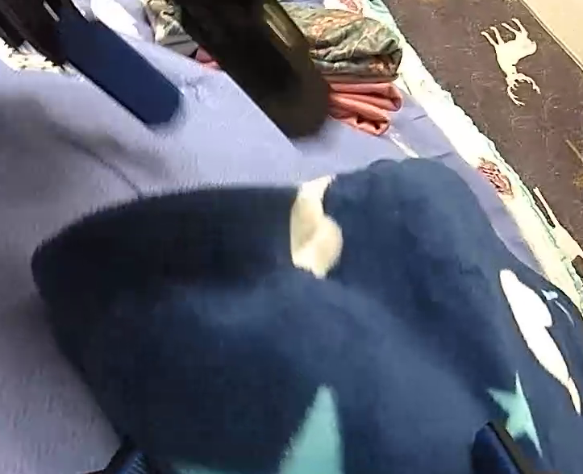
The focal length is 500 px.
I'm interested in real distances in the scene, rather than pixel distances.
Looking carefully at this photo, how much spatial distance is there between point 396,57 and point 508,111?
822mm

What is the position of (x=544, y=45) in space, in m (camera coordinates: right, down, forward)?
(0.696, -0.561, 1.187)

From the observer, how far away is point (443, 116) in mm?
911

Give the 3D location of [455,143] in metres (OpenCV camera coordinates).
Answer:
(0.297, -0.177, 0.857)

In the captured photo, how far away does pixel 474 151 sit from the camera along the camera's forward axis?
34.87 inches

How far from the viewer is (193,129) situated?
0.235 meters

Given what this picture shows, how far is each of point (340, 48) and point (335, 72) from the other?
2.3cm

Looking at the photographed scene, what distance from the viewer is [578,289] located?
33.45 inches

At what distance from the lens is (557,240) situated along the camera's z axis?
35.09 inches

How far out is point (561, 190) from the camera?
105.1 centimetres

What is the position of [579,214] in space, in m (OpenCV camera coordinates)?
(0.679, -0.069, 1.031)

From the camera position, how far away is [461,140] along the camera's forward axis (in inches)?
34.67

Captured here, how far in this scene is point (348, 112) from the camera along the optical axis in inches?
16.89

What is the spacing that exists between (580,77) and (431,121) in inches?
26.50

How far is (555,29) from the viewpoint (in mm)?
1226
